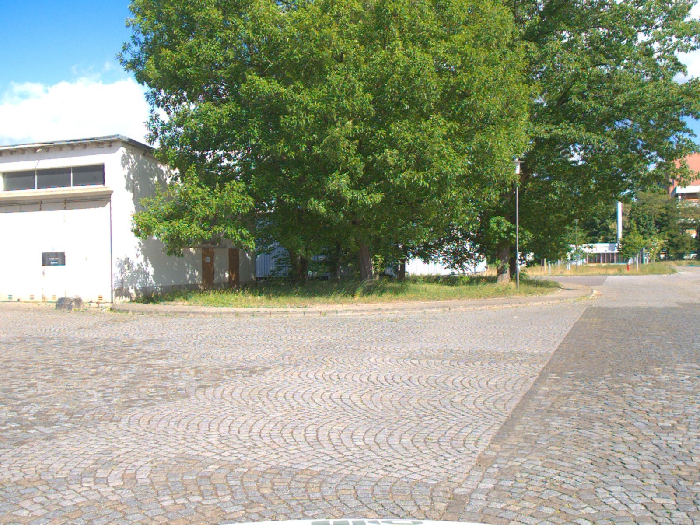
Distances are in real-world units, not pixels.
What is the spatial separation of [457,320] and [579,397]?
408 inches

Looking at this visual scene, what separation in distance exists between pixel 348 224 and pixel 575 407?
1663 cm

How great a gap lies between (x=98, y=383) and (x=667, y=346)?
9115 mm

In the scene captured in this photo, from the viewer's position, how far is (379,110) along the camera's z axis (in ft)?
79.5

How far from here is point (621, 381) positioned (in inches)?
344

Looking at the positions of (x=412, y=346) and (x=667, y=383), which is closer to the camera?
(x=667, y=383)

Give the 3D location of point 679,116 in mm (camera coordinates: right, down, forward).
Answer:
(14381, -6062, 31217)

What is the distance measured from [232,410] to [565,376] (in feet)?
14.4

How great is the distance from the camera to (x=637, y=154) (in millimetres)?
30390

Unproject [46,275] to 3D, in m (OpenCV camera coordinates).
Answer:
(-11.36, 0.46, 26.10)

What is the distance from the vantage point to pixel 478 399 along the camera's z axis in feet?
25.5

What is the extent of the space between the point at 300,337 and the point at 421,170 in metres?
8.91

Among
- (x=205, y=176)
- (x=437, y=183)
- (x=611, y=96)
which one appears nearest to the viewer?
(x=437, y=183)

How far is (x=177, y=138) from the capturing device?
22.8m

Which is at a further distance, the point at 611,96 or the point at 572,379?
the point at 611,96

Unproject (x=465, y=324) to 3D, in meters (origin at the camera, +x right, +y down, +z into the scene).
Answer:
(2.70, 1.39, 16.71)

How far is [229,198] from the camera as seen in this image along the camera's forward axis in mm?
21917

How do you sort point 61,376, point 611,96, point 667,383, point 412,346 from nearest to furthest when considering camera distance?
point 667,383 < point 61,376 < point 412,346 < point 611,96

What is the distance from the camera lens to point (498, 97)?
22.4m

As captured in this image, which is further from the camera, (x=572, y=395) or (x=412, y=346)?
(x=412, y=346)

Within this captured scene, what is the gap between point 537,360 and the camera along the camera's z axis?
10.6m

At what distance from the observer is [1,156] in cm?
2645

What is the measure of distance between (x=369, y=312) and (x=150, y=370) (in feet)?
39.2
